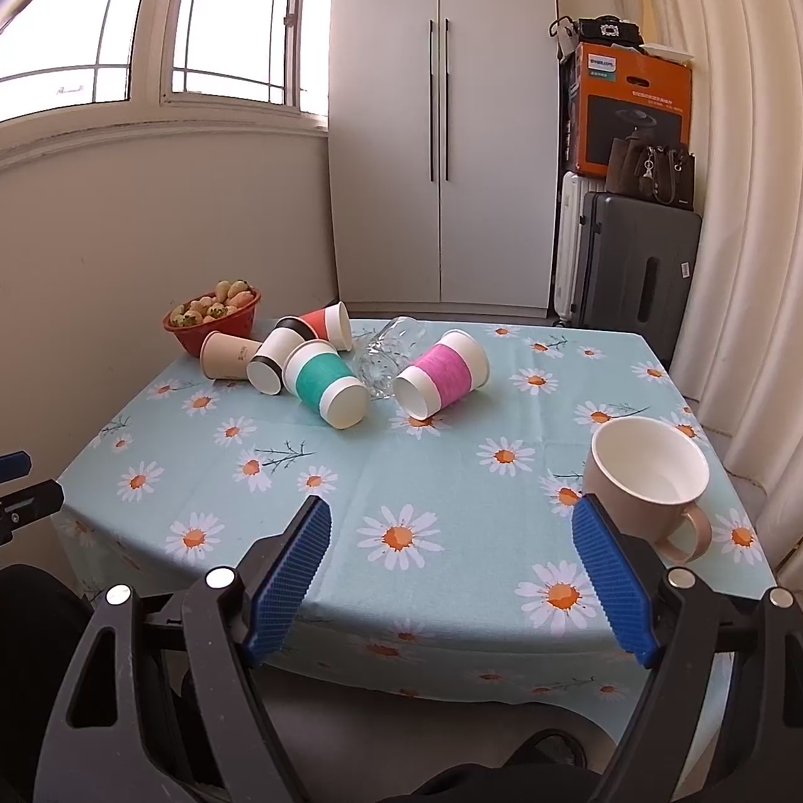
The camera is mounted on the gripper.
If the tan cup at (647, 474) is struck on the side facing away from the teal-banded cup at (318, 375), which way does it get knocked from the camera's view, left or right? Left
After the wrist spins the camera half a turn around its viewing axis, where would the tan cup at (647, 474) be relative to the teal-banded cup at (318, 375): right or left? Left
